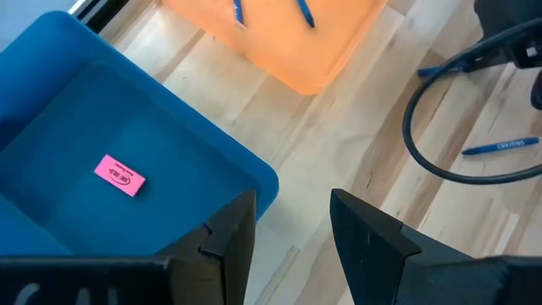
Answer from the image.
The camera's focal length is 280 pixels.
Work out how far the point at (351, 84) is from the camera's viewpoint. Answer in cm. Close to 31.1 cm.
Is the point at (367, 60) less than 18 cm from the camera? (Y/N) N
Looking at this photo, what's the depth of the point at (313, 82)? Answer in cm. Depth: 30.8 cm.
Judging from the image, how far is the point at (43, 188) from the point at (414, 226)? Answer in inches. Best guess: 15.0 in.
